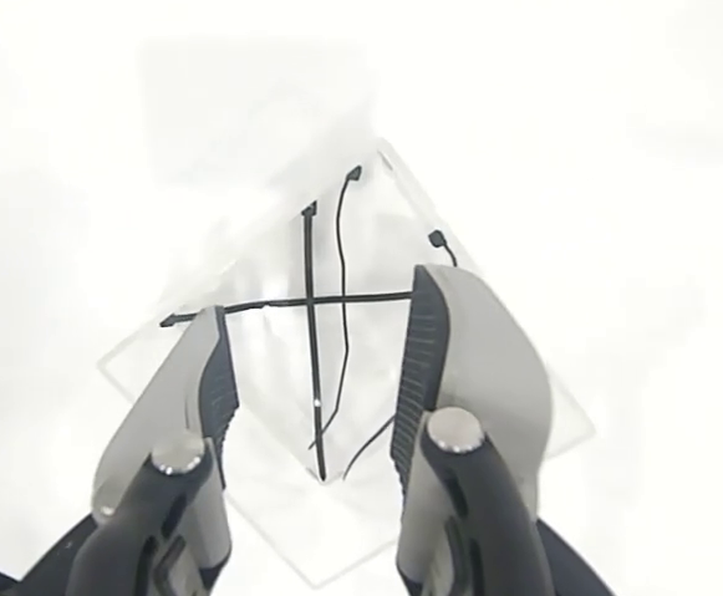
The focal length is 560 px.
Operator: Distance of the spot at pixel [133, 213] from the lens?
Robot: 0.168 m
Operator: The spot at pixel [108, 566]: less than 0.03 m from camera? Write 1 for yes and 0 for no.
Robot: 0
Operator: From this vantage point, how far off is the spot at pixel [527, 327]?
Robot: 0.184 m
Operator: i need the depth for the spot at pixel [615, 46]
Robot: 0.156 m
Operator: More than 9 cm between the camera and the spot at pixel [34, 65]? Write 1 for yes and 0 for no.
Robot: 1
